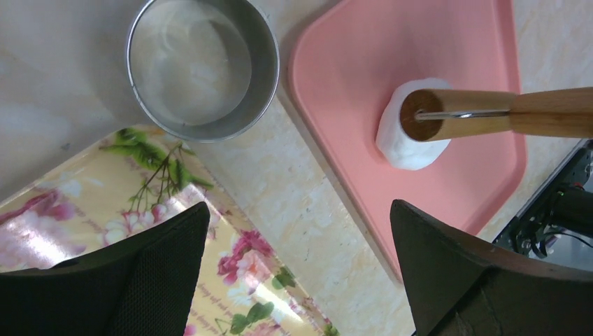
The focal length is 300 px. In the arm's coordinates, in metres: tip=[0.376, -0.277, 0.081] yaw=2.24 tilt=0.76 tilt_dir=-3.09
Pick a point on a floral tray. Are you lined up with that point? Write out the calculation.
Floral tray: at (136, 178)
Going straight down, the gripper lands at: (255, 174)
Error right in the picture ≈ -0.070 m
Error up in the picture ≈ 0.008 m
Picture right, in the arm's axes = (cos(yaw), sin(yaw)) = (cos(2.24), sin(2.24)) = (-0.620, 0.784)
Picture up, in the arm's axes = (-sin(yaw), cos(yaw)) = (-0.784, -0.620)
Move = error right * picture right + error up * picture up = -0.070 * (-0.620, 0.784) + 0.008 * (-0.784, -0.620) = (0.037, -0.060) m
Goal = tip + move = (0.376, -0.277) + (0.037, -0.060) = (0.413, -0.337) m
Distance to move = sqrt(0.037^2 + (-0.060)^2) = 0.070 m
Lined up (within 0.02 m)? 0.070 >= 0.02, so no
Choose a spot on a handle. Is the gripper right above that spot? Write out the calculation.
Handle: at (550, 113)
Going straight down, the gripper lands at: (255, 174)
Error right in the picture ≈ 0.116 m
Error up in the picture ≈ 0.046 m
Picture right, in the arm's axes = (cos(yaw), sin(yaw)) = (cos(2.24), sin(2.24)) = (-0.620, 0.784)
Picture up, in the arm's axes = (-sin(yaw), cos(yaw)) = (-0.784, -0.620)
Move = error right * picture right + error up * picture up = 0.116 * (-0.620, 0.784) + 0.046 * (-0.784, -0.620) = (-0.108, 0.062) m
Goal = tip + move = (0.376, -0.277) + (-0.108, 0.062) = (0.268, -0.215) m
Distance to move = sqrt((-0.108)^2 + 0.062^2) = 0.125 m
Lined up (within 0.02 m)? 0.125 >= 0.02, so no
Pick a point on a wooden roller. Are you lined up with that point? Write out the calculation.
Wooden roller: at (443, 113)
Going straight down, the gripper lands at: (255, 174)
Error right in the picture ≈ 0.072 m
Error up in the picture ≈ 0.044 m
Picture right, in the arm's axes = (cos(yaw), sin(yaw)) = (cos(2.24), sin(2.24)) = (-0.620, 0.784)
Picture up, in the arm's axes = (-sin(yaw), cos(yaw)) = (-0.784, -0.620)
Move = error right * picture right + error up * picture up = 0.072 * (-0.620, 0.784) + 0.044 * (-0.784, -0.620) = (-0.079, 0.029) m
Goal = tip + move = (0.376, -0.277) + (-0.079, 0.029) = (0.297, -0.248) m
Distance to move = sqrt((-0.079)^2 + 0.029^2) = 0.084 m
Lined up (within 0.02 m)? 0.084 >= 0.02, so no
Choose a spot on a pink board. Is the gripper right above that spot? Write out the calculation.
Pink board: at (380, 43)
Going straight down, the gripper lands at: (255, 174)
Error right in the picture ≈ 0.098 m
Error up in the picture ≈ 0.087 m
Picture right, in the arm's axes = (cos(yaw), sin(yaw)) = (cos(2.24), sin(2.24)) = (-0.620, 0.784)
Picture up, in the arm's axes = (-sin(yaw), cos(yaw)) = (-0.784, -0.620)
Move = error right * picture right + error up * picture up = 0.098 * (-0.620, 0.784) + 0.087 * (-0.784, -0.620) = (-0.129, 0.023) m
Goal = tip + move = (0.376, -0.277) + (-0.129, 0.023) = (0.247, -0.254) m
Distance to move = sqrt((-0.129)^2 + 0.023^2) = 0.131 m
Lined up (within 0.02 m)? 0.131 >= 0.02, so no
